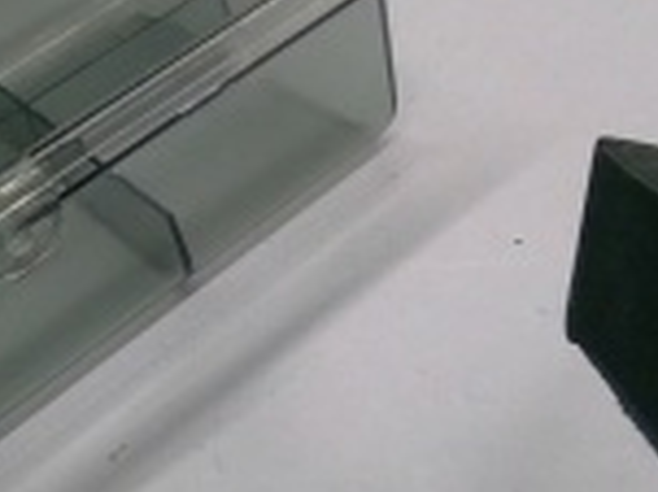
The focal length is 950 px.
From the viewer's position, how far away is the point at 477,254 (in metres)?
0.197

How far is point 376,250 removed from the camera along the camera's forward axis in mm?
203

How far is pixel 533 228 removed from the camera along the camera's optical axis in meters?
0.199

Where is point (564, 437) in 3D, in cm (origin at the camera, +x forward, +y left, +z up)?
(16.5, -3.9, -3.3)

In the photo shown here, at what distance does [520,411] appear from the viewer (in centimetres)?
17.0

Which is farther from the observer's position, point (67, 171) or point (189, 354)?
point (189, 354)

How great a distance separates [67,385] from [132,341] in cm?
1.6

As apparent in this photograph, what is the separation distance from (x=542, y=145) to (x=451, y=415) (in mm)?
74

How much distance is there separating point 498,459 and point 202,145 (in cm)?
8.0

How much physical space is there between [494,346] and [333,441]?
1.39 inches

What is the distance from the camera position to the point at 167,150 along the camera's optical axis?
0.587ft

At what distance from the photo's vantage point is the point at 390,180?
0.714 ft

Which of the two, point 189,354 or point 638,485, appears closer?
point 638,485

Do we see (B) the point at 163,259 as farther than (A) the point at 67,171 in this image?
Yes

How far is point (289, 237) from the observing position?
210 millimetres

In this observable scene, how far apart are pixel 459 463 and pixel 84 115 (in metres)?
0.091

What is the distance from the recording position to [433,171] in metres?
0.217

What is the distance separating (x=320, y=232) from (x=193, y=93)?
1.86 inches

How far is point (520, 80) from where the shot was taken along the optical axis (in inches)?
9.22

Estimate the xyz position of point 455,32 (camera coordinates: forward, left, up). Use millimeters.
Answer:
(253, -32, 55)

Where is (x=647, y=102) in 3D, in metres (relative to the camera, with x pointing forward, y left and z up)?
(0.221, -0.070, 0.032)
